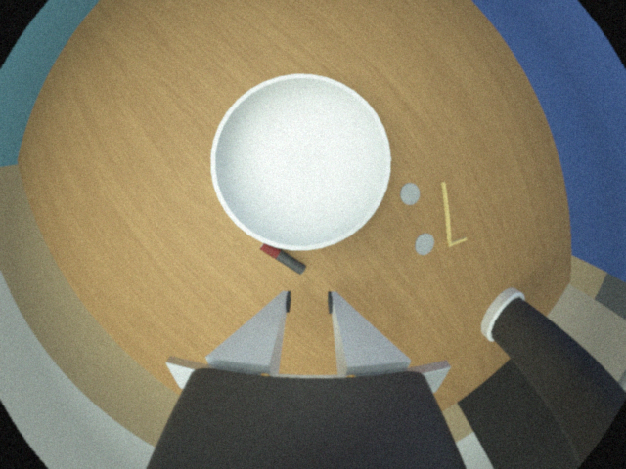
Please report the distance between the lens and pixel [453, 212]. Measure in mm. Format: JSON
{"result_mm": 197}

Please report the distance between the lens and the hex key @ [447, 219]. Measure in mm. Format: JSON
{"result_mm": 194}

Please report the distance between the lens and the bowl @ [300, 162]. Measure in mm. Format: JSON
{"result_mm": 175}

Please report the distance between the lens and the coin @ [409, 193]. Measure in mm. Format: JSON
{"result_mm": 188}

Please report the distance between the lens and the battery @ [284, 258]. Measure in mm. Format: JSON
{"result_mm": 190}

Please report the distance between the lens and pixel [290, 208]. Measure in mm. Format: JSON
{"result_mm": 181}

